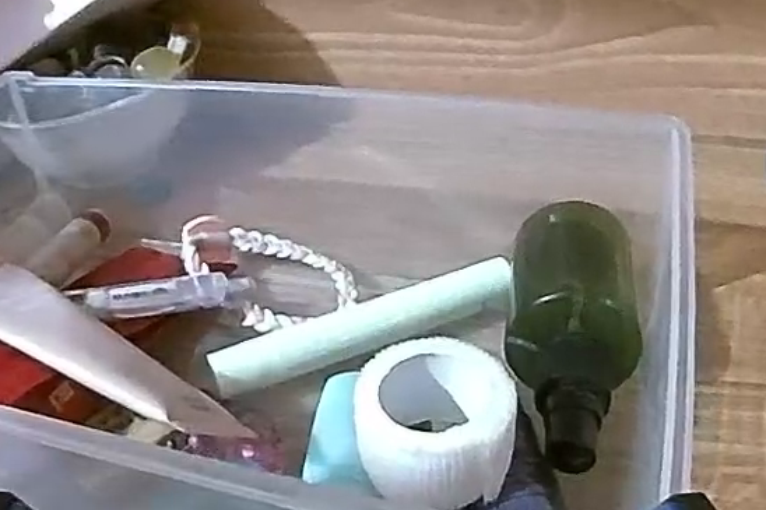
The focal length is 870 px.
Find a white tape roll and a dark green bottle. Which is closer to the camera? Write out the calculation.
White tape roll: pixel (449, 384), depth ≈ 21.3 cm
Dark green bottle: pixel (573, 327), depth ≈ 23.6 cm
Compare the depths: 21.3 < 23.6
Closer to the camera: white tape roll
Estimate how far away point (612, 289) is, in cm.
24.3
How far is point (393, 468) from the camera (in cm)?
19.9
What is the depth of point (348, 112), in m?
0.286
